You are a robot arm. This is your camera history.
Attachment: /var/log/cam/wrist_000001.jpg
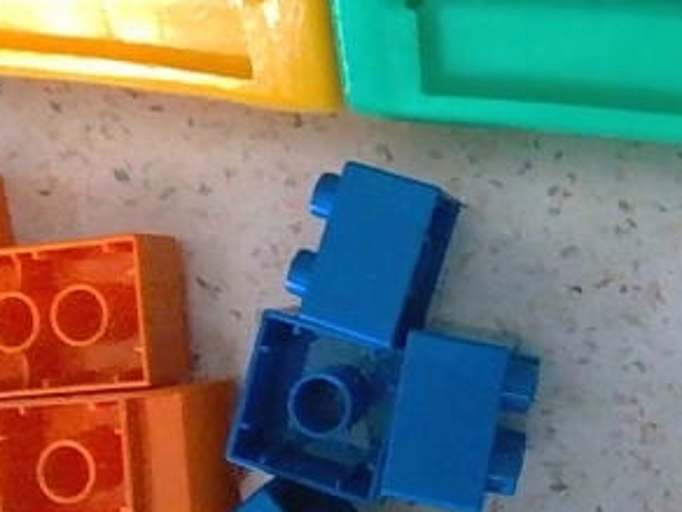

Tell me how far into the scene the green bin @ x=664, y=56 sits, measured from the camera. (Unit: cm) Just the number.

15

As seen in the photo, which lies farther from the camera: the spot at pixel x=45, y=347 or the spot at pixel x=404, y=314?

spot at pixel x=45, y=347

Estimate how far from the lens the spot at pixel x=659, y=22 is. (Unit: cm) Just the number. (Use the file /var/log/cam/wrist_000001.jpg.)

14

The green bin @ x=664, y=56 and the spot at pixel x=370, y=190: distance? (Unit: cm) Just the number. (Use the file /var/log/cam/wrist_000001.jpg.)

6

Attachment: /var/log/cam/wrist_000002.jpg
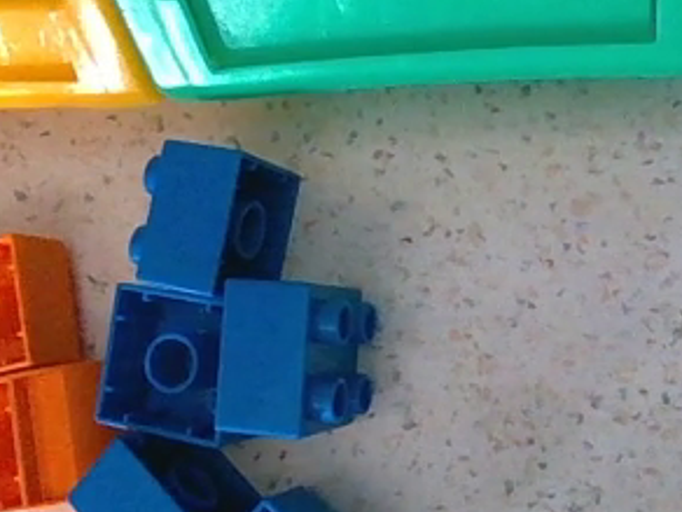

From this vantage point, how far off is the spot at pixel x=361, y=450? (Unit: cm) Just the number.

21

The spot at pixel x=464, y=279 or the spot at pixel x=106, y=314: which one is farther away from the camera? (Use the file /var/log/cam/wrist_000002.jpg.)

spot at pixel x=106, y=314

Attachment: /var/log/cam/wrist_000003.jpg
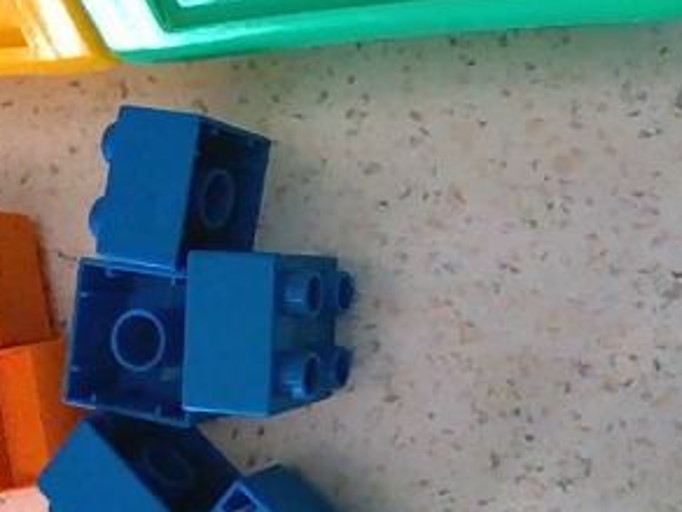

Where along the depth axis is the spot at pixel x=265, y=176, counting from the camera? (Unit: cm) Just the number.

21

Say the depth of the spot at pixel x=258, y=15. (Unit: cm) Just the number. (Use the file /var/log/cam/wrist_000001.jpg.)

16

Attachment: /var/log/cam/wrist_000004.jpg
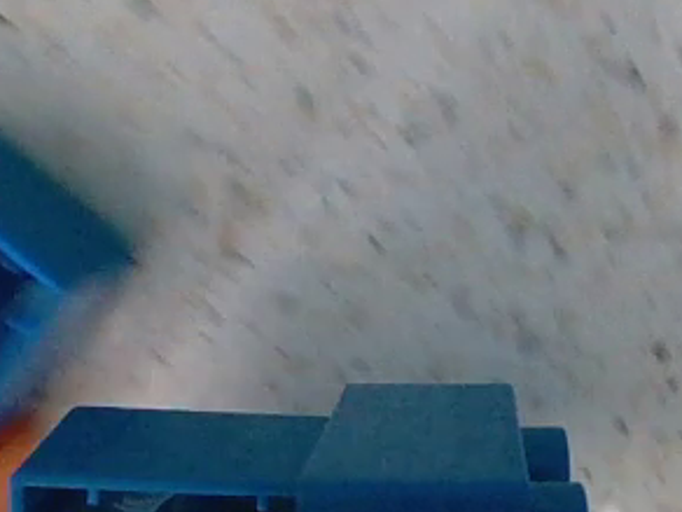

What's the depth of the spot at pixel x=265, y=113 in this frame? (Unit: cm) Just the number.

13

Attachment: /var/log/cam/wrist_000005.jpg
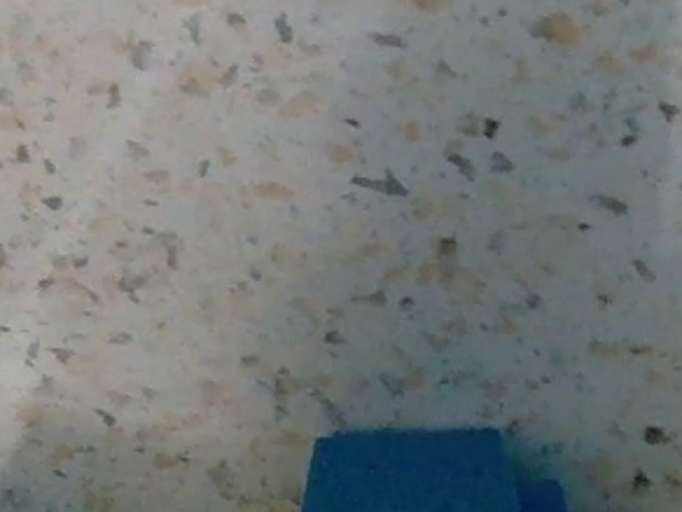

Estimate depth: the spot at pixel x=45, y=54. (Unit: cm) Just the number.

9

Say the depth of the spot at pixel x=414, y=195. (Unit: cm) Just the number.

9

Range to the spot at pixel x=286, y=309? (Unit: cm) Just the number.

10

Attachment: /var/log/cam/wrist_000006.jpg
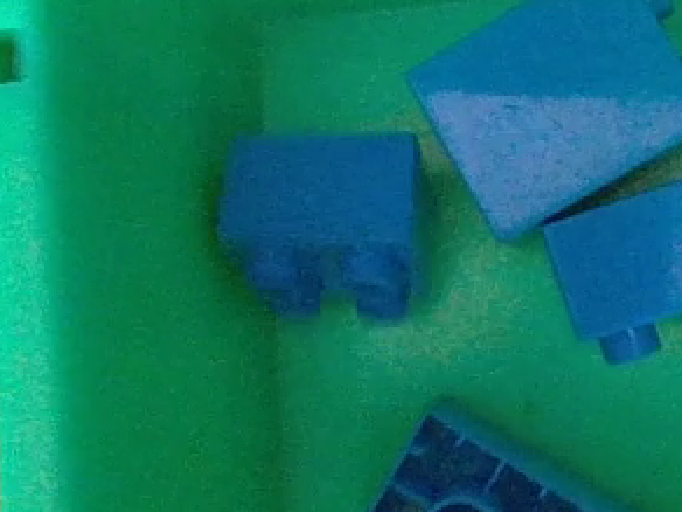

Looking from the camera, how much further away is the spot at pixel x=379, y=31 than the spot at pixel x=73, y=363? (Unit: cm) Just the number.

6

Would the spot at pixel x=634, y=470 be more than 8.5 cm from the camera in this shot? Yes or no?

yes

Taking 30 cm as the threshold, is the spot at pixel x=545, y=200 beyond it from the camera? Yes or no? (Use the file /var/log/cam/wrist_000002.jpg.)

no

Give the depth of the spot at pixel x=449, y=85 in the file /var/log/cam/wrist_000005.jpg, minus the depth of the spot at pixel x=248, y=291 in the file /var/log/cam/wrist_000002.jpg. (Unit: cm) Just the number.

-10

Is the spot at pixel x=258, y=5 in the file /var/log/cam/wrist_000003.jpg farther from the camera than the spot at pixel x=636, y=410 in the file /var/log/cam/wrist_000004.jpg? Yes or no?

yes

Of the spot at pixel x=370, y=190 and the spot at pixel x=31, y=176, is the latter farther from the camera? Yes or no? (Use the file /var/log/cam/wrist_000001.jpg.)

yes

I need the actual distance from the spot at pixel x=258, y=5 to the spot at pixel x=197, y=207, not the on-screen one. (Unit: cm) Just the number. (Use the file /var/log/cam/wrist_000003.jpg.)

4

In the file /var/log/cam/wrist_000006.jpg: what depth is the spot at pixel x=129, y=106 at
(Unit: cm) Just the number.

13

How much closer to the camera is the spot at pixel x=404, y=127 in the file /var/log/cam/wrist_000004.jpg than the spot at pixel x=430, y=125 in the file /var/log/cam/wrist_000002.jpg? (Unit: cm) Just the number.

9

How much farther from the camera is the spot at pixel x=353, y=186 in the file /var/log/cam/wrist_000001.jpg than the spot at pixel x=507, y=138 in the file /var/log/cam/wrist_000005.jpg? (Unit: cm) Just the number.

9

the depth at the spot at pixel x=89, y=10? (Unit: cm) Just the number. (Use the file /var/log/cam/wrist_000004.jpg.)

13

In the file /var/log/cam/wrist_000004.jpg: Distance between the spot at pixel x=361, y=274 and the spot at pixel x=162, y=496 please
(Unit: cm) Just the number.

4

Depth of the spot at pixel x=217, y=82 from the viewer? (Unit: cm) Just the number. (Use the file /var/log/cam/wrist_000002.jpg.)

19

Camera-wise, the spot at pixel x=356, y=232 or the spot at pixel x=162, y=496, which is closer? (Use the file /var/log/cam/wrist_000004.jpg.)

spot at pixel x=162, y=496

